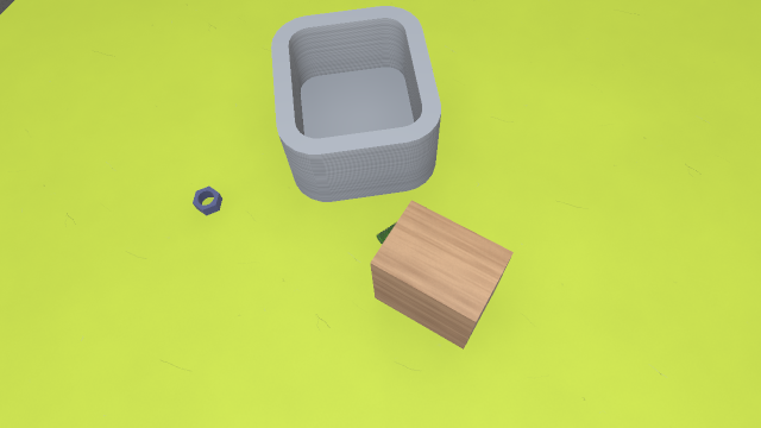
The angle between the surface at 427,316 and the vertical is 0 deg.
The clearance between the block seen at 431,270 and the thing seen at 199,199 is 4 inches.
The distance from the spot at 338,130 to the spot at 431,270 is 5 inches.
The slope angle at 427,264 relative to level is 0 deg.
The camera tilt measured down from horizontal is 63 deg.
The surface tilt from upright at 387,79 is 90 deg.
